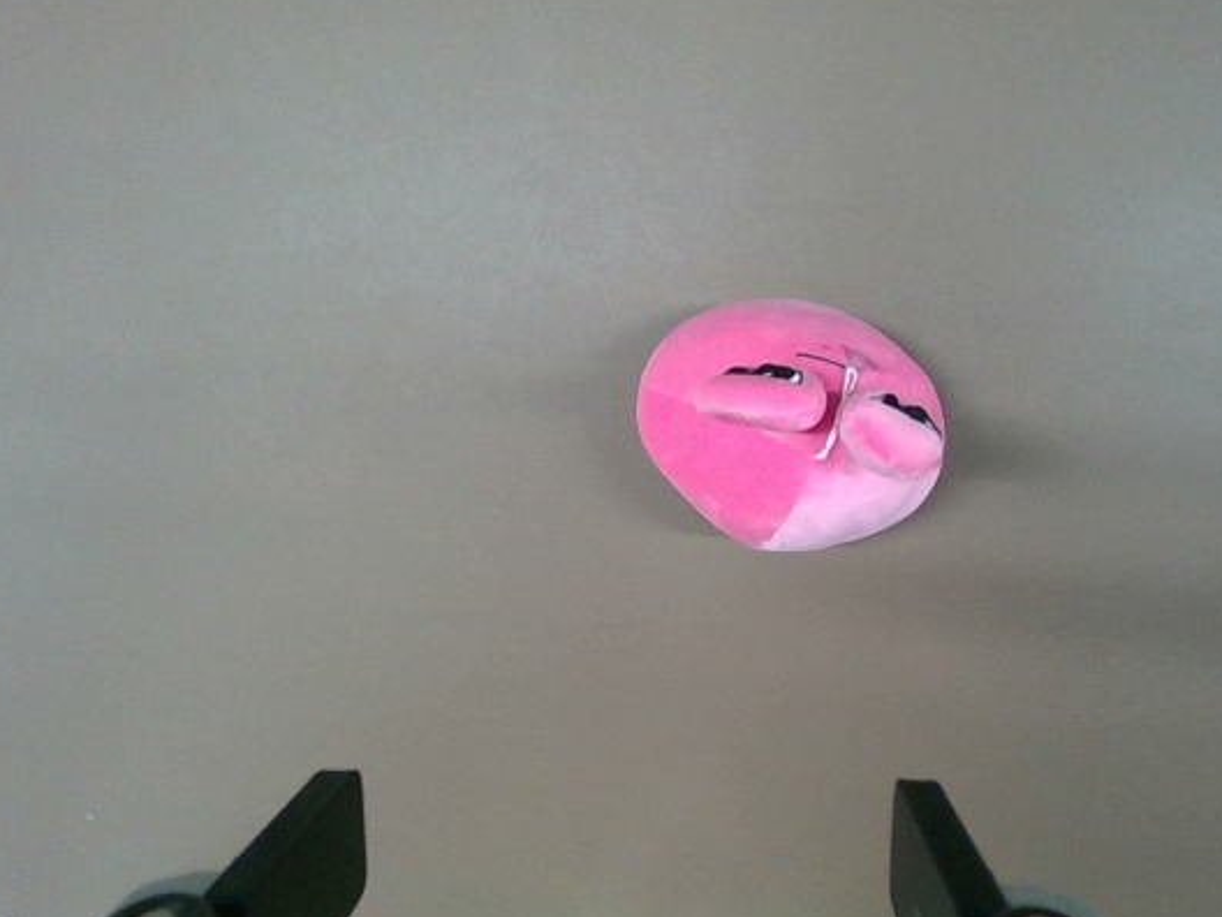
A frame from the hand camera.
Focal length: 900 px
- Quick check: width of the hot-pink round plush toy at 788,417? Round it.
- About 17 cm across.
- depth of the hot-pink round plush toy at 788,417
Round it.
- Somewhere near 43 cm.
